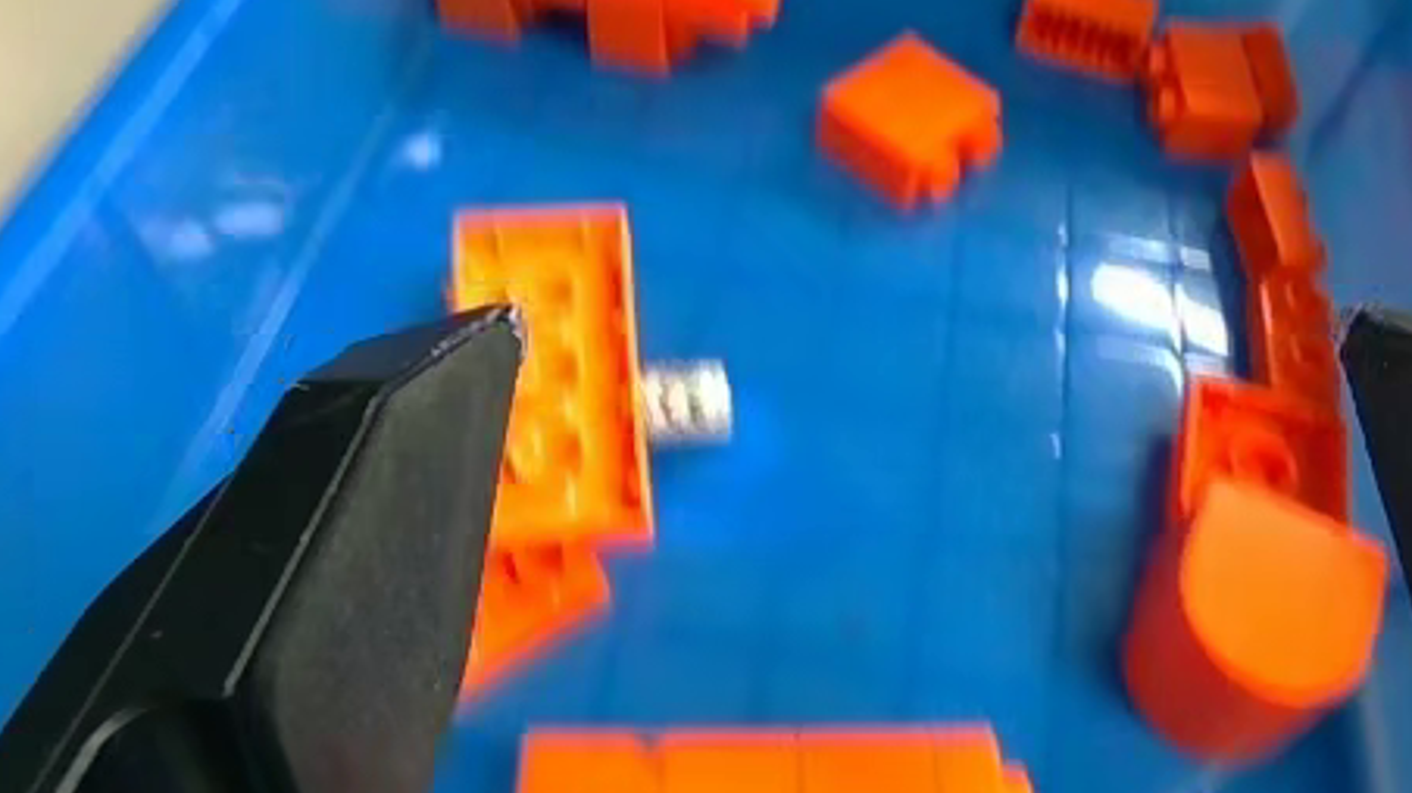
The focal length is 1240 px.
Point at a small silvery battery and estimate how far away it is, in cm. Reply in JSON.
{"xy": [682, 401], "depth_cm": 21.3}
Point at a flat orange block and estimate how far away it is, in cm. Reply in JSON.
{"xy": [551, 373], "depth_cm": 20.2}
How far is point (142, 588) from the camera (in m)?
0.063
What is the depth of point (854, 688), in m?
0.197
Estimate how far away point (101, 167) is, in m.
0.176
